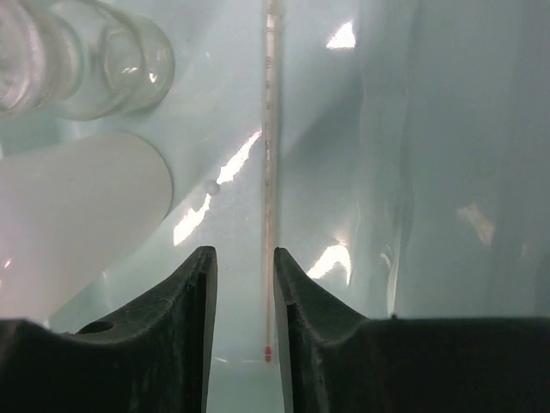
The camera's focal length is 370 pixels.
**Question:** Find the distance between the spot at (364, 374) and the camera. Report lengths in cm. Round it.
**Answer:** 4 centimetres.

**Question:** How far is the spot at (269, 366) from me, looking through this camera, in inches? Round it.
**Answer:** 9 inches.

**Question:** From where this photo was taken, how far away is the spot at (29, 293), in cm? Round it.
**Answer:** 11 centimetres.

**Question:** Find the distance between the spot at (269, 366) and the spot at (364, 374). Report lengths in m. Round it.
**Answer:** 0.21 metres.

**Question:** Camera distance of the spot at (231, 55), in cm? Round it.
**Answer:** 18 centimetres.

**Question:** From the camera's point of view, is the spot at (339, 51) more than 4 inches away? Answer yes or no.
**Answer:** Yes.

